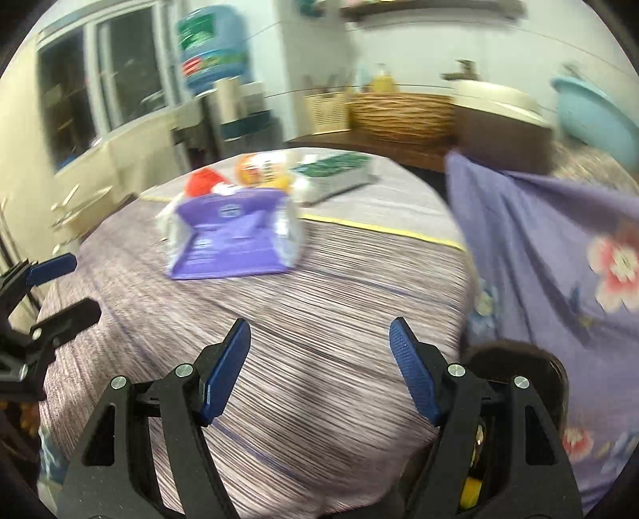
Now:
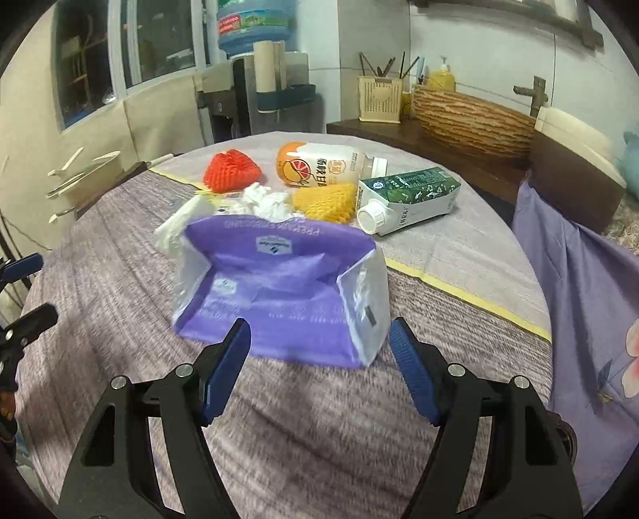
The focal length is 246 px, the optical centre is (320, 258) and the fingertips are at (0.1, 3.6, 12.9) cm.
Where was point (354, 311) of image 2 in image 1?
[281, 239]
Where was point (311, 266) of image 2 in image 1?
[253, 219]
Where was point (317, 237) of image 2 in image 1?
[254, 198]
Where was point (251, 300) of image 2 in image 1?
[219, 248]
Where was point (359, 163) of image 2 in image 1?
[294, 161]
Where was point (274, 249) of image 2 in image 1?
[231, 213]
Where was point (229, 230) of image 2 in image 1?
[203, 206]
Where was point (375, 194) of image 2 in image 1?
[299, 175]
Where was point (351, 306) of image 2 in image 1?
[279, 237]
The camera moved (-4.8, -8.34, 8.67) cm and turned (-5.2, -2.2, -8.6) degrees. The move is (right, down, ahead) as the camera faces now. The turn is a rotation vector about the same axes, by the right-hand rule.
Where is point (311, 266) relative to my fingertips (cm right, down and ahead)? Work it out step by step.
Same point in image 1: (253, 219)
Lens distortion: small
With the camera's turn undone = (253, 219) rotated by (5.2, 2.2, 8.6) degrees = (270, 187)
Shift in y = 187 - 266 = -79 px
Pixels from centre = 187 - 258 = -71 px
Depth = (focal length * move down - pixels from centre * move ahead) / shift = (246 * (-8.34) - (-71) * 8.67) / (-79) = (-2051.64 - (-615.57)) / (-79) = -1436.07 / (-79) = 18.2 cm
Right of the camera = (x - centre x) * depth / focal length = (311 - 320) * 18.2 / 246 = -0.7 cm
Down from the camera = (y - centre y) * depth / focal length = (266 - 258) * 18.2 / 246 = 0.6 cm
From the fingertips = (right, down, depth) - fingertips = (-0.7, 0.6, 18.2) - (0.1, 3.6, 12.9) = (-0.8, -3.0, 5.3) cm
Between the fingers? no
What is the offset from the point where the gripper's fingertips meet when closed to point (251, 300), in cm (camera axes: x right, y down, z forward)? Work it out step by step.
Same point in image 1: (219, 248)
Lens distortion: small
With the camera's turn undone = (219, 248) rotated by (5.2, 2.2, 8.6) degrees = (233, 212)
Shift in y = 212 - 300 = -88 px
Pixels from centre = 212 - 258 = -46 px
Depth = (focal length * move down - pixels from centre * move ahead) / shift = (246 * (-8.34) - (-46) * 8.67) / (-88) = (-2051.64 - (-398.82)) / (-88) = -1652.82 / (-88) = 18.8 cm
Right of the camera ≈ -5.5 cm
Down from the camera ≈ 3.4 cm
From the fingertips = (right, down, depth) - fingertips = (-5.5, 3.4, 18.8) - (0.1, 3.6, 12.9) = (-5.6, -0.2, 5.9) cm
Between the fingers? no
